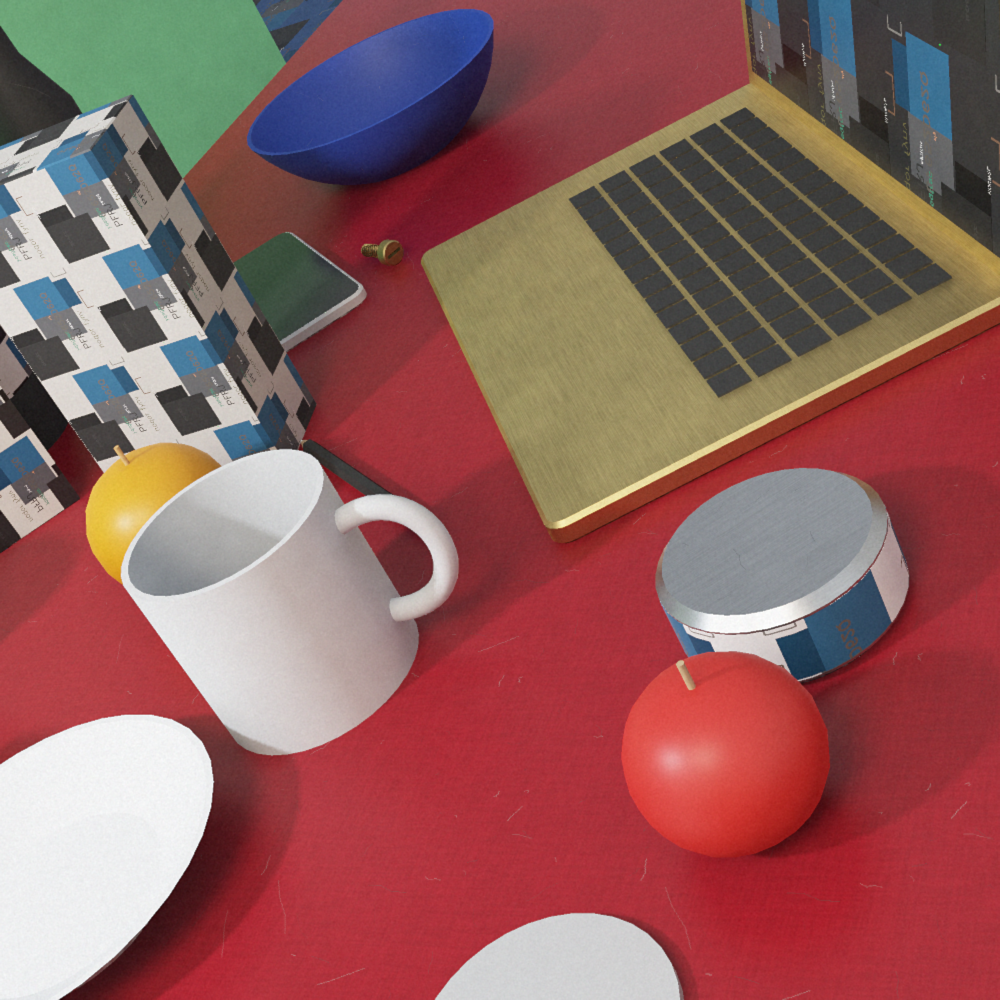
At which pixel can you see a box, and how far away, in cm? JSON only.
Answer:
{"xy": [135, 298], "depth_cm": 79.8}

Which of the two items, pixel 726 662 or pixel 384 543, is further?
pixel 384 543

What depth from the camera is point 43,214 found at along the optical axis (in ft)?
2.549

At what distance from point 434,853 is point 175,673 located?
209 millimetres

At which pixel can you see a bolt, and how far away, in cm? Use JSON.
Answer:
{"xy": [385, 252], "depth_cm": 99.0}

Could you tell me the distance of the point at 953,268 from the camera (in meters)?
0.712

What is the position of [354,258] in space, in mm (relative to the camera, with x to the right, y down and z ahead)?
(-90, -150, 1034)

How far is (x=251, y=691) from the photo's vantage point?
0.644 m

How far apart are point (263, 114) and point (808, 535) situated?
70.7 cm

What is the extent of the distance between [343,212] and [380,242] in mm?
79

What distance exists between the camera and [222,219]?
3.919ft

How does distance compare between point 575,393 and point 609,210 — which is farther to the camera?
point 609,210

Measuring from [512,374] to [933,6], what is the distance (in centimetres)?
25.4

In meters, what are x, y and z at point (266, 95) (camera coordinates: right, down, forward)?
(-0.195, -0.338, 1.390)

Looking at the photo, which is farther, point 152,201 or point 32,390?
point 32,390

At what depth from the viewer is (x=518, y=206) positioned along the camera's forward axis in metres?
0.959

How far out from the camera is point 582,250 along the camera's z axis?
87.8 cm

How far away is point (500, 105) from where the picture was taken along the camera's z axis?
3.728 feet

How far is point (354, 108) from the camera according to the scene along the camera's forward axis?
1.195 m
